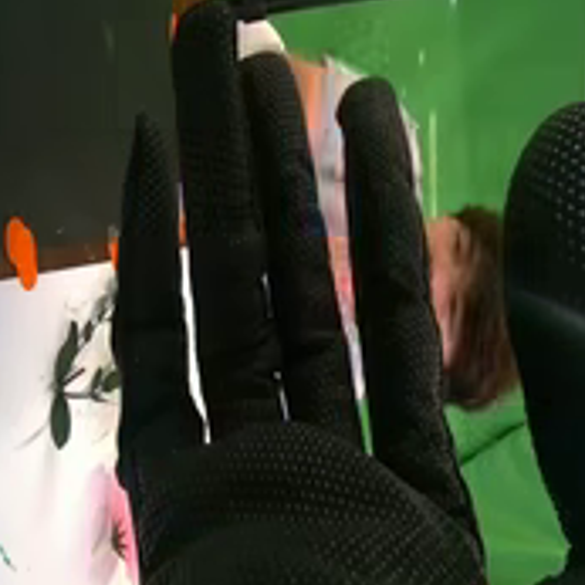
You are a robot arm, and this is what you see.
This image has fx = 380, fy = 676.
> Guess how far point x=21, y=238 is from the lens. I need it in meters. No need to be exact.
0.18 meters.
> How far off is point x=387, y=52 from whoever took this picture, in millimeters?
1316 millimeters.
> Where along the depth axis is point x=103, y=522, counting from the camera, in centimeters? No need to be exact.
24 centimeters.
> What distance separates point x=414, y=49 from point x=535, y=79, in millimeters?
398 millimeters.
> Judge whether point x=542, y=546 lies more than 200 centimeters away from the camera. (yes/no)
No.
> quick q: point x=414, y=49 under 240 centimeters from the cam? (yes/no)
Yes.
